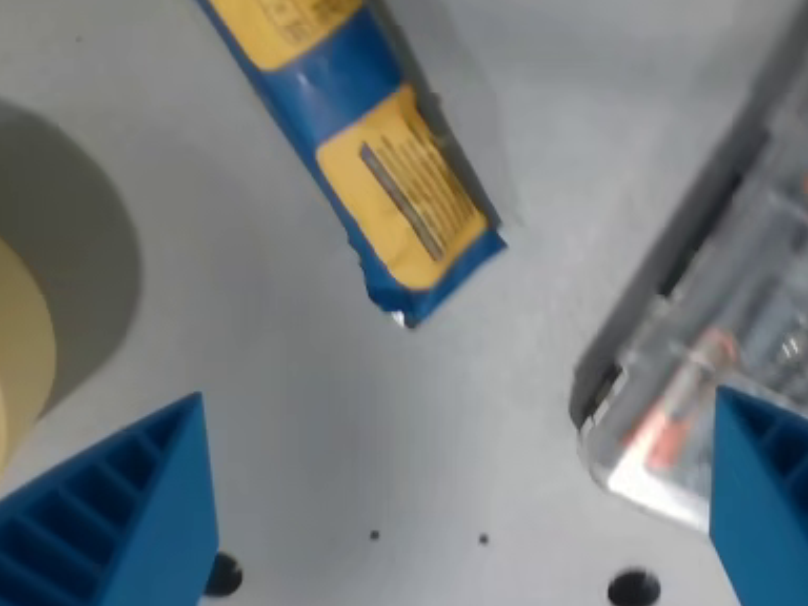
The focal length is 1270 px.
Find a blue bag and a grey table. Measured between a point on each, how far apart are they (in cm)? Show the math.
Blue bag: pixel (327, 81), depth ≈ 32.7 cm
Grey table: pixel (421, 586), depth ≈ 42.8 cm
Gap in the image plane ≈ 14.5 cm
Depth gap = 42.8 - 32.7 = 10.1 cm
Straight-line distance = sqrt(gap in the image plane^2 + depth gap^2) = sqrt(14.5^2 + 10.1^2) = 17.7 cm
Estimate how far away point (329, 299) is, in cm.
38.3
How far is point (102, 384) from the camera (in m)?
0.394
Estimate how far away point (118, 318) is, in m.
0.385
